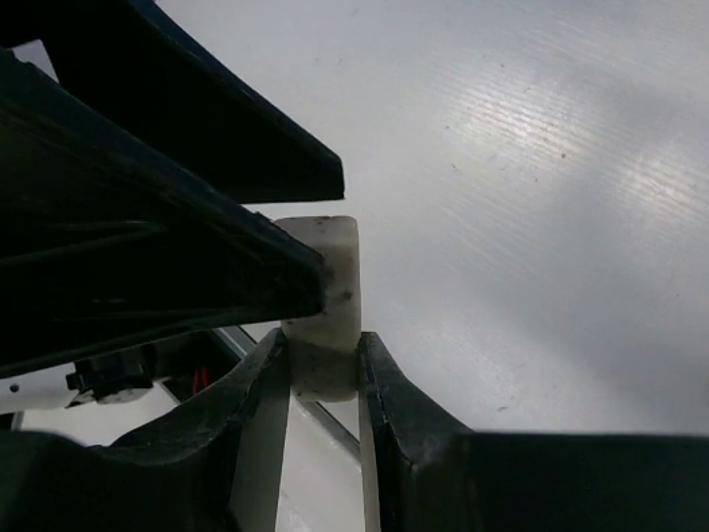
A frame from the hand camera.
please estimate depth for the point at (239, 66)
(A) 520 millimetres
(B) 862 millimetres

A

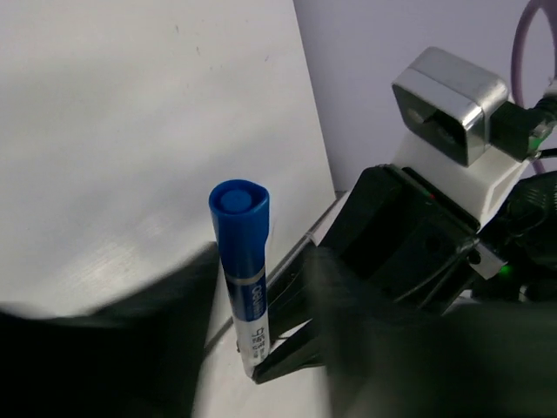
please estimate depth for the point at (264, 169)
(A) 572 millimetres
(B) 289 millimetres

A

